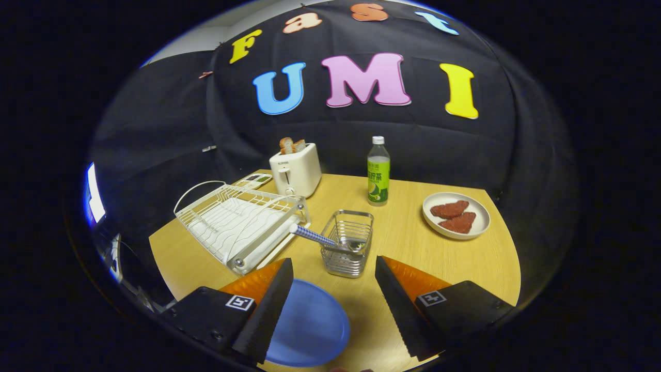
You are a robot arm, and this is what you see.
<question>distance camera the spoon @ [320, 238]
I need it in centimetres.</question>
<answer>About 24.8 cm.</answer>
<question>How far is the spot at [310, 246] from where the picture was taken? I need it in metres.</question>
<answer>About 0.365 m.</answer>
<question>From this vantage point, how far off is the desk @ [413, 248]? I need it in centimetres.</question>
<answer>About 32.1 cm.</answer>
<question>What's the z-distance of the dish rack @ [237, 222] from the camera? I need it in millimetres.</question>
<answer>About 458 mm.</answer>
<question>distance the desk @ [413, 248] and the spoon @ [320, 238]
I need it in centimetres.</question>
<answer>About 21.3 cm.</answer>
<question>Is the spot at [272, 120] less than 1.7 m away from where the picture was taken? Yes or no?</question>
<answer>Yes.</answer>
